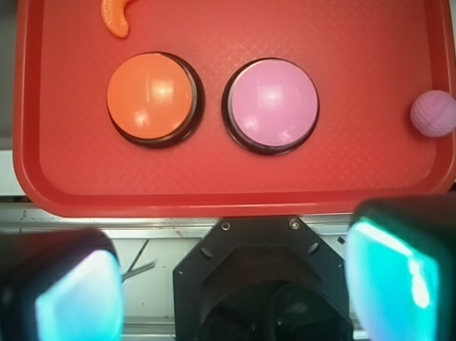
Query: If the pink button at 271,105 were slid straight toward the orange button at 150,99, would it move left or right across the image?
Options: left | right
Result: left
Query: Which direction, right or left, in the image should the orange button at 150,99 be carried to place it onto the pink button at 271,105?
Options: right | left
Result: right
